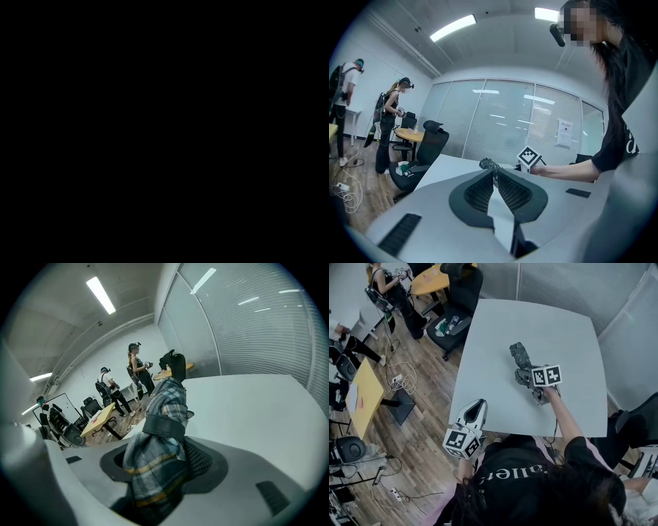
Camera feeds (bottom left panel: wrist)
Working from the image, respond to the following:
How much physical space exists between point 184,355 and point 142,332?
74.67 inches

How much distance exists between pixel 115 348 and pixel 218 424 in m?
3.408

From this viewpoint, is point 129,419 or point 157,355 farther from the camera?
point 157,355

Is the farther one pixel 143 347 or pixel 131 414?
pixel 143 347

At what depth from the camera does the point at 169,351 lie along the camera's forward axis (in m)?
0.797

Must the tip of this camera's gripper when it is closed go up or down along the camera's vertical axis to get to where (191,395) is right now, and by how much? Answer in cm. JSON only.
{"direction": "up", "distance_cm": 5.5}

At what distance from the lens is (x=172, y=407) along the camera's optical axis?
0.103 meters

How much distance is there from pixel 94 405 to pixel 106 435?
108.4cm

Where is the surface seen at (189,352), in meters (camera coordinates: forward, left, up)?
(1.514, -0.531, 0.944)

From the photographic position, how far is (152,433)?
8.5cm

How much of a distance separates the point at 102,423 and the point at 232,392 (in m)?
1.219

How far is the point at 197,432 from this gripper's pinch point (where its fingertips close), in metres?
0.216

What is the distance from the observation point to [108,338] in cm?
191.3

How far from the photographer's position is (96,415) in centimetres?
104.6

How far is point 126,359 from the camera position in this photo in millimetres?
2510

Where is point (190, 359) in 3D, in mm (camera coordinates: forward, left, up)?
(1629, -571, 841)

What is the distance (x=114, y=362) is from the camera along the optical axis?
2452mm

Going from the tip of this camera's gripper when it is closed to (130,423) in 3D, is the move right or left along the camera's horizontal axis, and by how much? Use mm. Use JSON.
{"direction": "left", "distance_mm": 848}

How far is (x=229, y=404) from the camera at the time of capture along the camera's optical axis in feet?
0.971

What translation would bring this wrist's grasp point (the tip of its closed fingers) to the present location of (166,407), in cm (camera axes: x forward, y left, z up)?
(-0.4, -0.9, 3.8)

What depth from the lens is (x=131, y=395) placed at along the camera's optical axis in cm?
291.2

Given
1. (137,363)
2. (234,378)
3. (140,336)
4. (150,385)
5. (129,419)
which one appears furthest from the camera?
(140,336)

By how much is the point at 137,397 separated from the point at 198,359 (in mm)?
2576

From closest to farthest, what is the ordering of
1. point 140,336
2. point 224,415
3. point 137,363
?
1. point 224,415
2. point 137,363
3. point 140,336

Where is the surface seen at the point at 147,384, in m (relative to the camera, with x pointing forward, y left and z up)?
(1.596, 0.358, 0.245)

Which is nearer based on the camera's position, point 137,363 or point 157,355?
point 137,363

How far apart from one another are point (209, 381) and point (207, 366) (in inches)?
34.44
